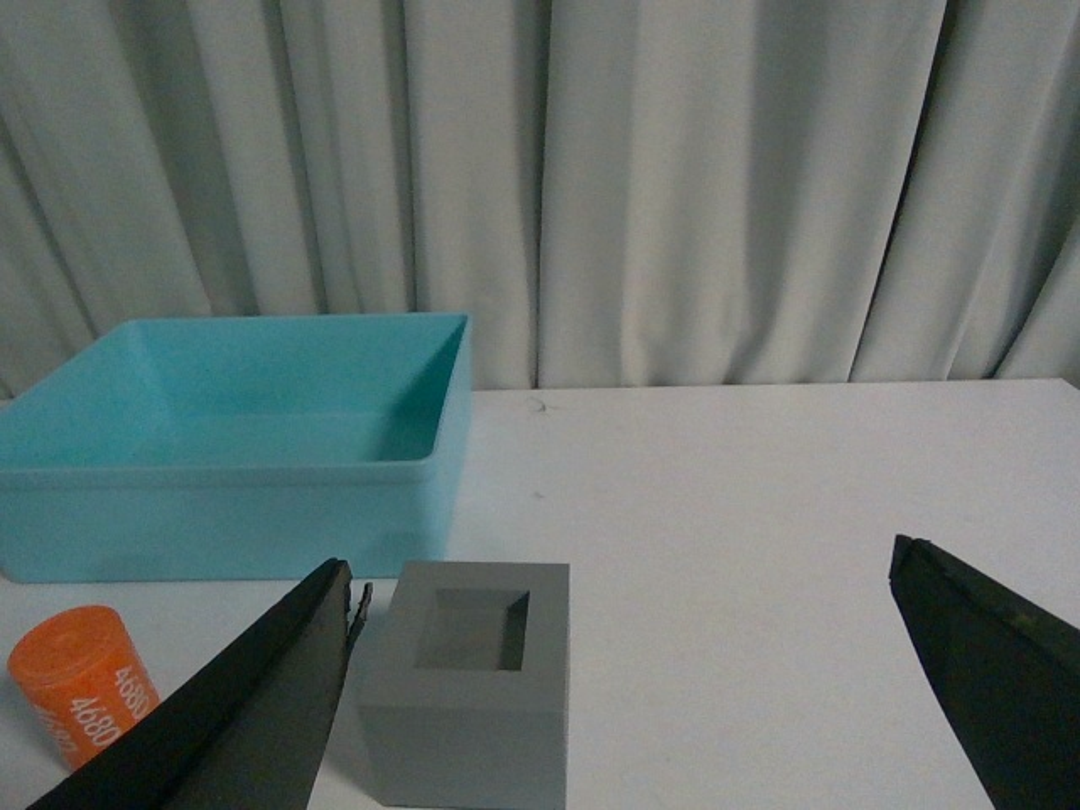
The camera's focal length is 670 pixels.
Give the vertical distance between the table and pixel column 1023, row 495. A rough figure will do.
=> 0 cm
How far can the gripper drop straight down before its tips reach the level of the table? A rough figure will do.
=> 26 cm
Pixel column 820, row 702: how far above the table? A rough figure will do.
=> 0 cm
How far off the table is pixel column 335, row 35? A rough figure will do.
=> 33 cm
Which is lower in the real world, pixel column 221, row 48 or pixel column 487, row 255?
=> pixel column 487, row 255
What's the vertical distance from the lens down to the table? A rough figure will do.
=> 33 cm
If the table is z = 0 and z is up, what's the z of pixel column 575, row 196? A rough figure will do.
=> 20 cm
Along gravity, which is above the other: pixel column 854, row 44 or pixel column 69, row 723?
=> pixel column 854, row 44
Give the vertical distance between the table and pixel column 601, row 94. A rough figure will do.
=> 28 cm
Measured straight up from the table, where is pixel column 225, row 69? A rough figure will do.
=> 30 cm
